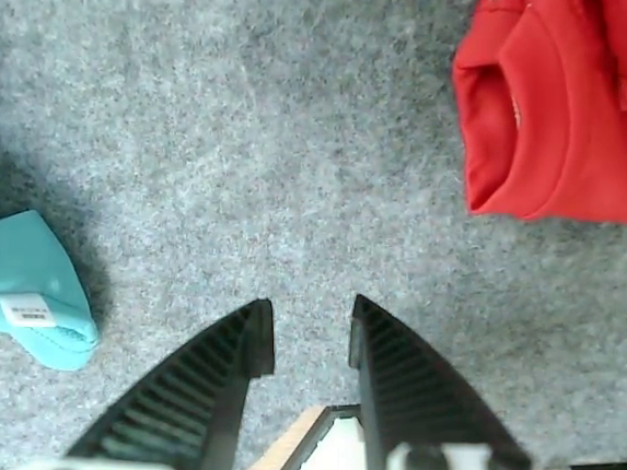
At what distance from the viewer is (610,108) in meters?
0.145

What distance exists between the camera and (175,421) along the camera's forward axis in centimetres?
8.7

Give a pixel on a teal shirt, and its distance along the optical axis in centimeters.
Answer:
(19, 284), 15.0 centimeters

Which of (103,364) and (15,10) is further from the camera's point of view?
(103,364)

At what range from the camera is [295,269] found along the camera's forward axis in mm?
187

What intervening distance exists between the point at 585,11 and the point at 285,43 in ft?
0.276

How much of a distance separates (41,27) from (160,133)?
46mm

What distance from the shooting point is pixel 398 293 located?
195mm

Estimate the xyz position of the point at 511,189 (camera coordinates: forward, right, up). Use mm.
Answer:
(154, 61, 14)

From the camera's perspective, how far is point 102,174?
6.64 inches

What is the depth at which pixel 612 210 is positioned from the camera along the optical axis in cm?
16.3

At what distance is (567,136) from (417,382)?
88 mm

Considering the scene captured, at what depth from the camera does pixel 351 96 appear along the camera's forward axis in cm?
16.3

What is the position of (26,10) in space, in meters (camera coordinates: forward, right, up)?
(0.146, -0.086, 0.067)

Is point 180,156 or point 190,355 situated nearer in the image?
point 190,355

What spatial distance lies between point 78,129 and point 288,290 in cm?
9.3

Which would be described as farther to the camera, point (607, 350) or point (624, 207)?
point (607, 350)

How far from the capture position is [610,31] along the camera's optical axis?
0.138 m
